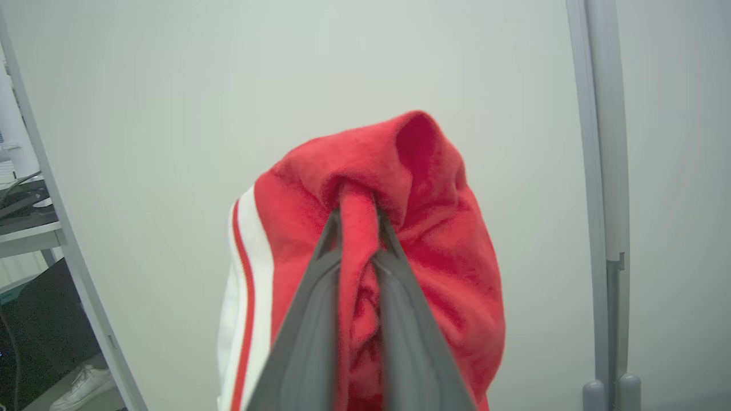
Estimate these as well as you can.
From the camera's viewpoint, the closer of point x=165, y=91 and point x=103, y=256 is point x=165, y=91.
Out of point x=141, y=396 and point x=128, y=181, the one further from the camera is point x=141, y=396.
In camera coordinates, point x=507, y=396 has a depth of 52.8 centimeters.
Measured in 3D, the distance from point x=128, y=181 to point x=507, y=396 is 84.1 centimeters.
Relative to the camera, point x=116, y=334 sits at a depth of 60.1 centimeters.
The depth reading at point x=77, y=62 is 48.2 centimeters.
